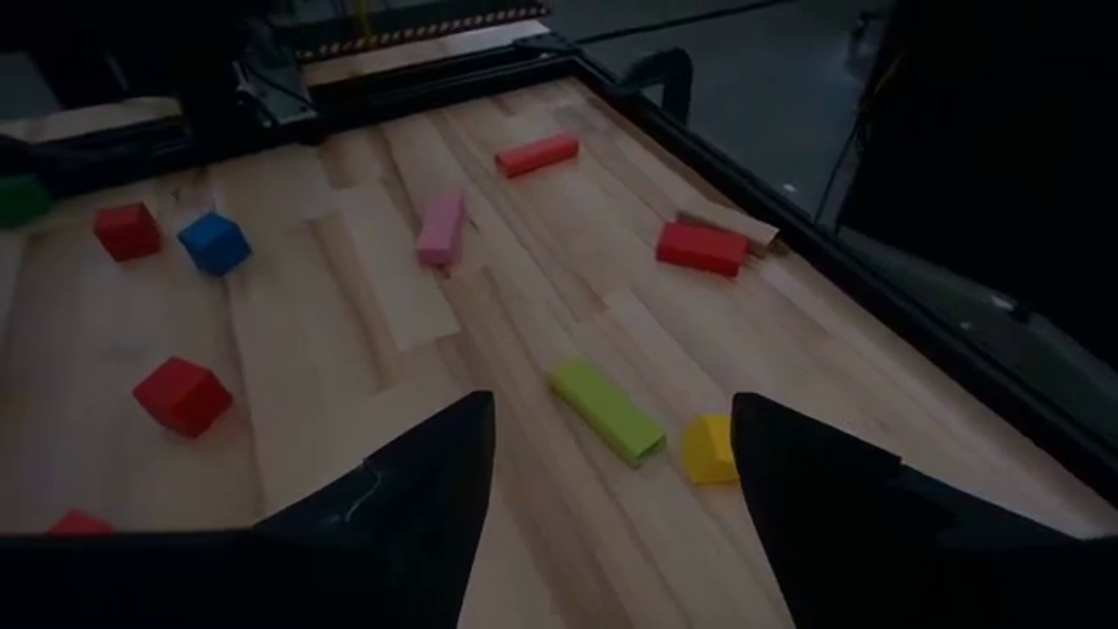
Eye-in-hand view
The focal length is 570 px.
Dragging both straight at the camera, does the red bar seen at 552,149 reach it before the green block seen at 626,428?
no
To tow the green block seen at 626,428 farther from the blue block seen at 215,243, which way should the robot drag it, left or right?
right
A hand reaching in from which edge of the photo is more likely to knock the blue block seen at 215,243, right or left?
left
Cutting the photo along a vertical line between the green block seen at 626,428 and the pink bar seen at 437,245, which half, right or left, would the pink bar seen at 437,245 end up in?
left
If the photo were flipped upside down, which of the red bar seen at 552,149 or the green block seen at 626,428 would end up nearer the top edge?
the green block
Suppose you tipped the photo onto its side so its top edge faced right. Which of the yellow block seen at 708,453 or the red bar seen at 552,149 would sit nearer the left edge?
the yellow block
